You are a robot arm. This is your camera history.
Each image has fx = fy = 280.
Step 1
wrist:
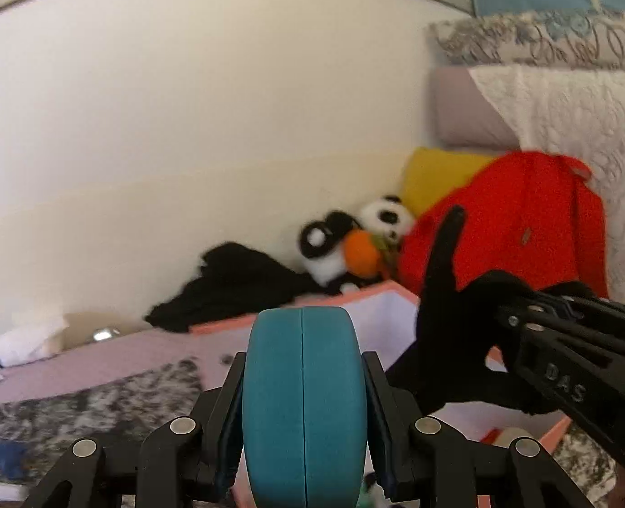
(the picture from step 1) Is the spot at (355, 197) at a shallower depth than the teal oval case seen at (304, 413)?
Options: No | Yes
No
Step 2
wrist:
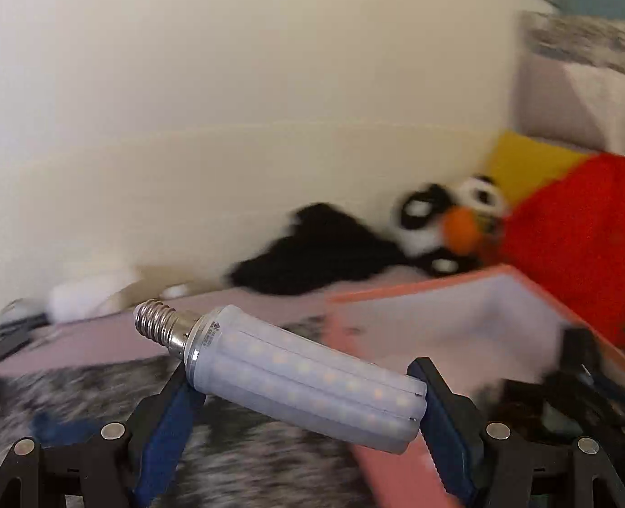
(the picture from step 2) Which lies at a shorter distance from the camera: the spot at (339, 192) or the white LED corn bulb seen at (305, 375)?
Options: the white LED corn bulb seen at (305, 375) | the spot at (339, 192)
the white LED corn bulb seen at (305, 375)
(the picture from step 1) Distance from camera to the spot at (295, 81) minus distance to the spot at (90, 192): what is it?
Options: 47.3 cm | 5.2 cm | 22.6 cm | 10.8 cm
10.8 cm
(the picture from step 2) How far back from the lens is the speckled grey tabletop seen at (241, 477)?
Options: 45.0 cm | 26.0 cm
26.0 cm
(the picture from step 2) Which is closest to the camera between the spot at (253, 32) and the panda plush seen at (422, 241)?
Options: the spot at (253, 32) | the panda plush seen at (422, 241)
the spot at (253, 32)
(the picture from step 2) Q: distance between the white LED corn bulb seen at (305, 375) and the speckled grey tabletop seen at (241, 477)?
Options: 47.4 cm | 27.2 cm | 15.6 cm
27.2 cm
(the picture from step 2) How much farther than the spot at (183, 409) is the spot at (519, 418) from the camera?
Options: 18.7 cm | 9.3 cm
18.7 cm
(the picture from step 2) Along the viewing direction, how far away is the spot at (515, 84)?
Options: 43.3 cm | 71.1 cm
71.1 cm
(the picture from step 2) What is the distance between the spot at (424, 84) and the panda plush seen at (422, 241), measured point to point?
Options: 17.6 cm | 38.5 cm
38.5 cm
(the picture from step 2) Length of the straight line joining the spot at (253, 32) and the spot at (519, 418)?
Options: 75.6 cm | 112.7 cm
75.6 cm
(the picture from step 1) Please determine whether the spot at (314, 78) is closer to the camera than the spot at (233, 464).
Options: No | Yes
No
